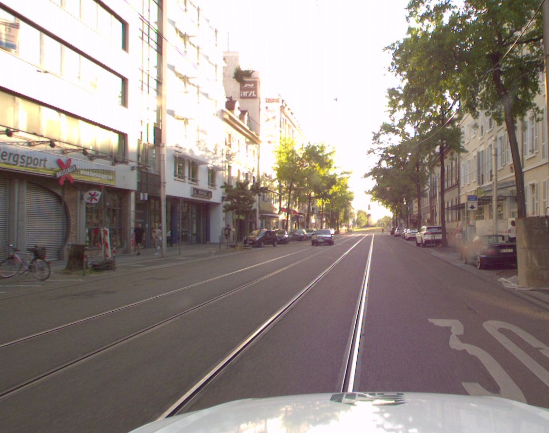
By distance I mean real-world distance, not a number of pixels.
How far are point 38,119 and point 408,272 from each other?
54.4 ft

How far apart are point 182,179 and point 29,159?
14.8 m

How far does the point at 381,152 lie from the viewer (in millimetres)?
48670

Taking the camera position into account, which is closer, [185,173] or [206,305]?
[206,305]

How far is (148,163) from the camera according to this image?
2700 centimetres

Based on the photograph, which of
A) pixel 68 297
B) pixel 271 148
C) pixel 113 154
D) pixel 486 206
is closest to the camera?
pixel 68 297

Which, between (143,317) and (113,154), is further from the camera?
(113,154)

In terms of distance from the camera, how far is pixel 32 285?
541 inches

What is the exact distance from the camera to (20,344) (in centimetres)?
659

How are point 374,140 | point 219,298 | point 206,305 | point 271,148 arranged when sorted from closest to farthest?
point 206,305 < point 219,298 < point 374,140 < point 271,148

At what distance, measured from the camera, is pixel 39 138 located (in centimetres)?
2084

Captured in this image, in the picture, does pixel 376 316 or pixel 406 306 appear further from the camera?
pixel 406 306

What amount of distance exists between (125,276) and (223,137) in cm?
2864

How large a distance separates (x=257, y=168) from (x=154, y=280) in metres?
41.6

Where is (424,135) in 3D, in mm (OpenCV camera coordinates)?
(10045, -5298, 28628)

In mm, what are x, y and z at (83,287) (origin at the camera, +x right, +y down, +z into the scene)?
(-4765, 1851, 12961)

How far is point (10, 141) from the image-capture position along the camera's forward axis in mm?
19256

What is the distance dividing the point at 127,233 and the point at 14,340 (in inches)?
840

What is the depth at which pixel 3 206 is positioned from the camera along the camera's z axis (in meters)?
23.6

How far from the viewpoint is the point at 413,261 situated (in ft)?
61.9

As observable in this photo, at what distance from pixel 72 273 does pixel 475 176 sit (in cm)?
3384

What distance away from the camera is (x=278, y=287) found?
11.3 metres

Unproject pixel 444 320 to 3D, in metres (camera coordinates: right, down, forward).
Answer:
(2.76, 1.65, 6.84)
